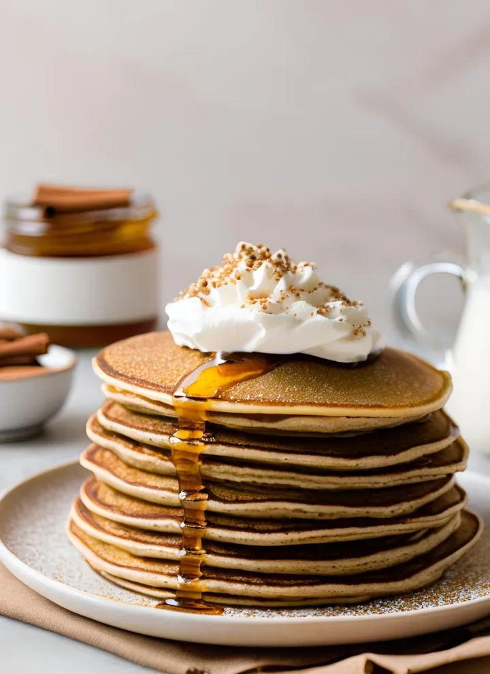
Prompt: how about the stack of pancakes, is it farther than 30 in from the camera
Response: no

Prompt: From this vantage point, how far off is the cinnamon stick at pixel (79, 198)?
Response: approximately 32.0 in

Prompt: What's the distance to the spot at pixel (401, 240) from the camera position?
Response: approximately 39.9 in

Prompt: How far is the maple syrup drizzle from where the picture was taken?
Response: approximately 17.2 in

